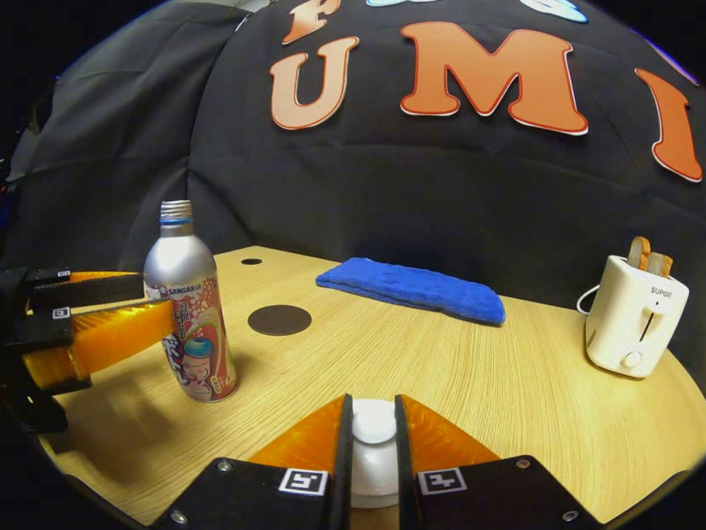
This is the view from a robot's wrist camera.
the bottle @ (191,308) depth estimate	17 cm.
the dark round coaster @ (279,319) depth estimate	38 cm.
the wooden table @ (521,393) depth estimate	22 cm.
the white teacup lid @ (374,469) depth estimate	8 cm.
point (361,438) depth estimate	10 cm.
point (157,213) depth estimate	73 cm.
